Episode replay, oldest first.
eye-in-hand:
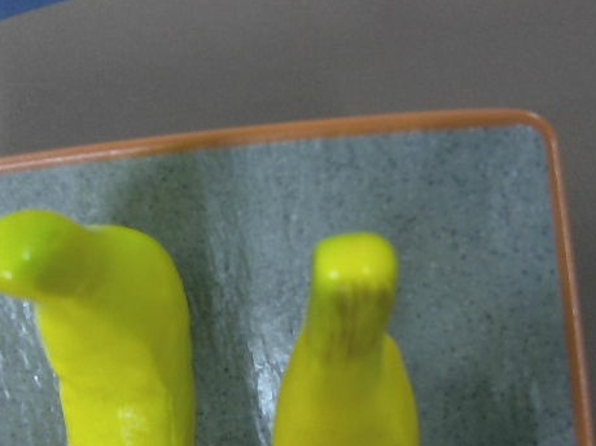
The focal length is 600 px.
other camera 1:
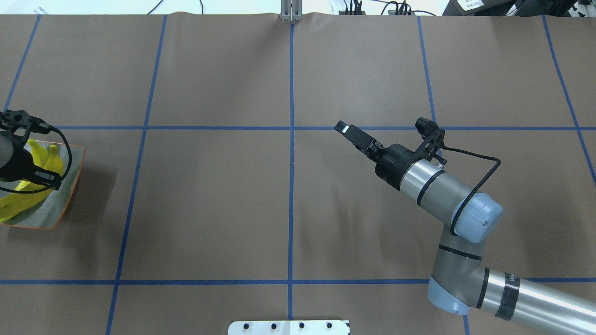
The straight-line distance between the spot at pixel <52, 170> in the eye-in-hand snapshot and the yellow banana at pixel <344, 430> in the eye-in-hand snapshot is 3.8 in.
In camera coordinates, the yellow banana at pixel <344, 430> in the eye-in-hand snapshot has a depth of 4.5 in.
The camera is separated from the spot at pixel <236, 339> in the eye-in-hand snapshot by 6.3 in.
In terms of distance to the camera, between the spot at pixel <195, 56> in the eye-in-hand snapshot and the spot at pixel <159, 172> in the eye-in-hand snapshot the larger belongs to the spot at pixel <195, 56> in the eye-in-hand snapshot.
